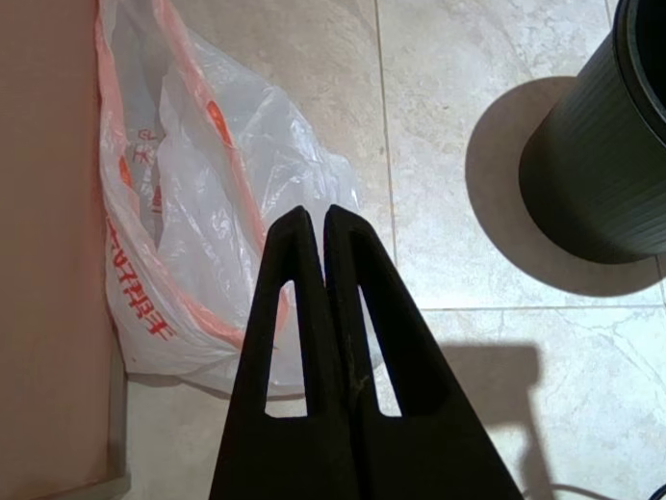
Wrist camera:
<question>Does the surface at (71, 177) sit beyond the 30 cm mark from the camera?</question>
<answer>yep</answer>
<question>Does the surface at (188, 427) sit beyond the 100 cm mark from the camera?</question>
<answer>nope</answer>
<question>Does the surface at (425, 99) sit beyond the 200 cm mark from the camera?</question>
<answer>nope</answer>
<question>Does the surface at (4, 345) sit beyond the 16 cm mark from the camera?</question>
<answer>yep</answer>
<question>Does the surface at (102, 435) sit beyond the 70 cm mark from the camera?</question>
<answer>nope</answer>
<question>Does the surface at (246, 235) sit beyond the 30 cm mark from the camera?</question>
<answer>yep</answer>
